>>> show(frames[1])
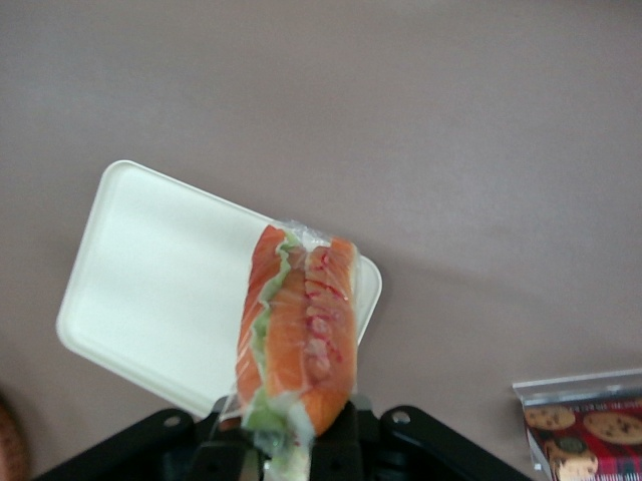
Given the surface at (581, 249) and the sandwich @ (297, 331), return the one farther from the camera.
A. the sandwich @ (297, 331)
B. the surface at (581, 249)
B.
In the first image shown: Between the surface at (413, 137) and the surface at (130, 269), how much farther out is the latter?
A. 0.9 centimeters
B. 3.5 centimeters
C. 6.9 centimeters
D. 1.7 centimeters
C.
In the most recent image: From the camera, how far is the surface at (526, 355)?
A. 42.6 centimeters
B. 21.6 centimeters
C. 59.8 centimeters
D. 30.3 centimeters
A.
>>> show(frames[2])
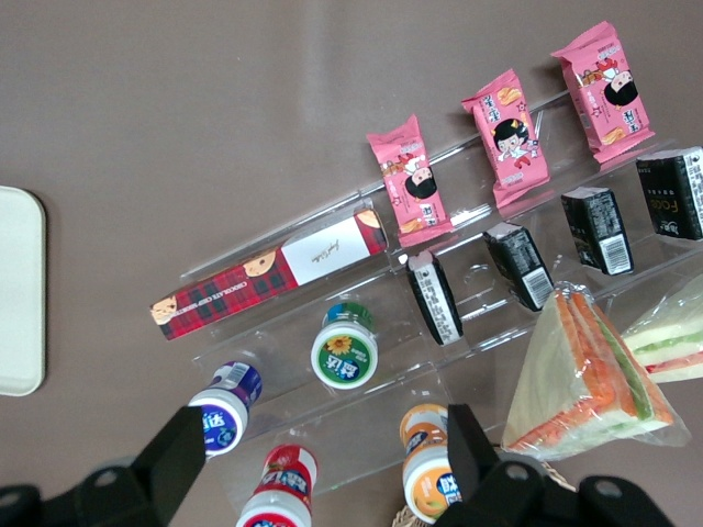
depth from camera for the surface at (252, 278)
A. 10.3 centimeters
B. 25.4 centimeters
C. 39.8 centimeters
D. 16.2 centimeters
C.
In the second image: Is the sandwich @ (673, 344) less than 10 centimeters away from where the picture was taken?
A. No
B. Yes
A.
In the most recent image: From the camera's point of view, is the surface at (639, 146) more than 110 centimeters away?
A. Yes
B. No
B.
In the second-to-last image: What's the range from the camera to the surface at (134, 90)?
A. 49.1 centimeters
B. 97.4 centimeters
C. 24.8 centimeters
A.
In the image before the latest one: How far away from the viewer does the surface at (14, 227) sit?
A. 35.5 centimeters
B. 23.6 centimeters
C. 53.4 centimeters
C.
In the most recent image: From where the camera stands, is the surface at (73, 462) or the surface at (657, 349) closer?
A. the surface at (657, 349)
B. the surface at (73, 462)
A.
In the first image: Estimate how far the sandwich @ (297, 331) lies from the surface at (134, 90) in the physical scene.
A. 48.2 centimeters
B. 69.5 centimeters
A.
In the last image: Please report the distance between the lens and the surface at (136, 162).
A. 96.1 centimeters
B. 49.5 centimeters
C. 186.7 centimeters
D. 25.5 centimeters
B.
